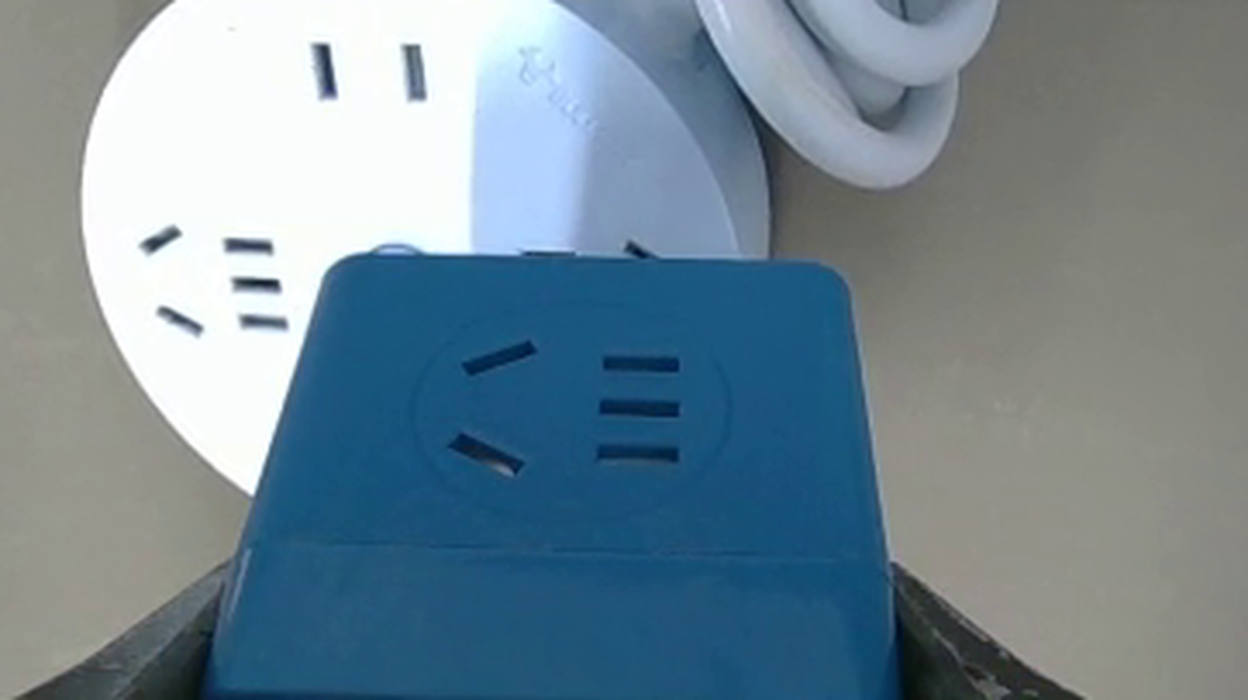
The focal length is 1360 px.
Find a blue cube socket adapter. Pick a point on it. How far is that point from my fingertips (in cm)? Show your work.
Where the fingertips would meet: pixel (565, 584), depth ≈ 14.9 cm
Blue cube socket adapter: pixel (549, 598), depth ≈ 11.3 cm
Ahead = object depth − fingertip depth = 11.3 − 14.9 = -3.6 cm
Right of the fingertips ≈ 0.0 cm
Down from the fingertips ≈ -0.4 cm
Distance = √(ahead² + right² + down²) = √((-3.6)² + 0.0² + (-0.4)²) = 3.6 cm
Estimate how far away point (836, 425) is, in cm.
12.6
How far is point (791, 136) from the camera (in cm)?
17.0
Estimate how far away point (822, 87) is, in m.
0.167
